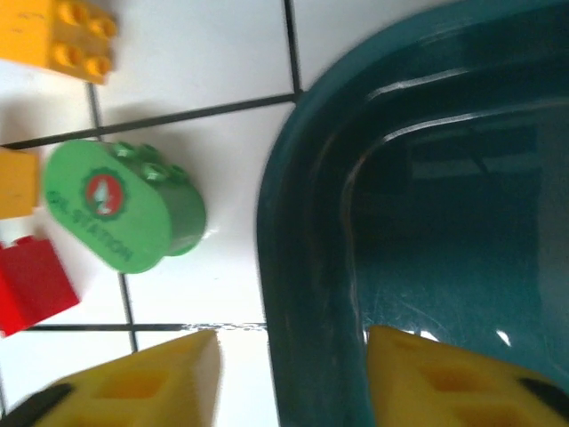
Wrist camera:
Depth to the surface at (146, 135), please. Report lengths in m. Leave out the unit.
0.163
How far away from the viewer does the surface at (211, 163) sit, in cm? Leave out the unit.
15.7
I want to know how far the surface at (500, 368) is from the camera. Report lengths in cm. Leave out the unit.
6.6
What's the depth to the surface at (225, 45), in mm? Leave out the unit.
149
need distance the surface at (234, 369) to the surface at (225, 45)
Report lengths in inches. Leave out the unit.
5.8
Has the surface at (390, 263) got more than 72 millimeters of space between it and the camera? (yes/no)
Yes
